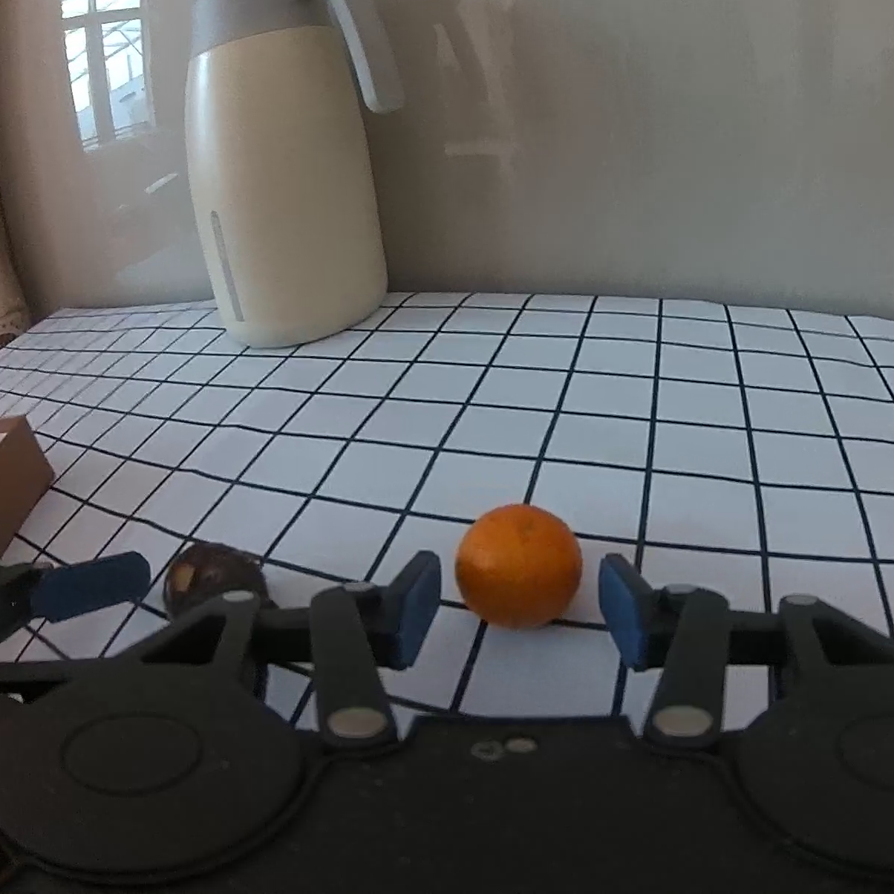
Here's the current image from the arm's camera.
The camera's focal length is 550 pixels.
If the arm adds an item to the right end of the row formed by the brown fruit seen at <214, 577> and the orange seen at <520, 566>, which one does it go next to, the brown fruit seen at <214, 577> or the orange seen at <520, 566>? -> The orange
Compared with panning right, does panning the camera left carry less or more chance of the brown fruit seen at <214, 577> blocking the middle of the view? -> More
